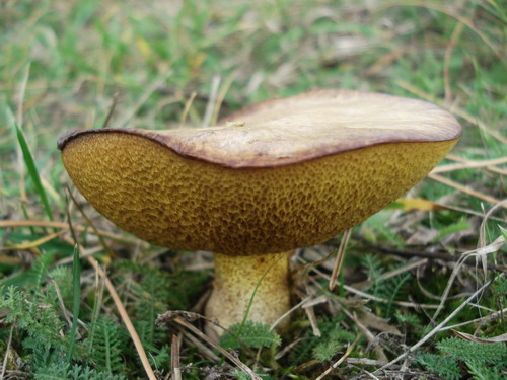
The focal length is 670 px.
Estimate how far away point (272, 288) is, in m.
0.208
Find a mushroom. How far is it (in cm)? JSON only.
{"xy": [262, 183], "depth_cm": 15.5}
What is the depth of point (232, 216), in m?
0.164
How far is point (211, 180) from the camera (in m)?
0.156
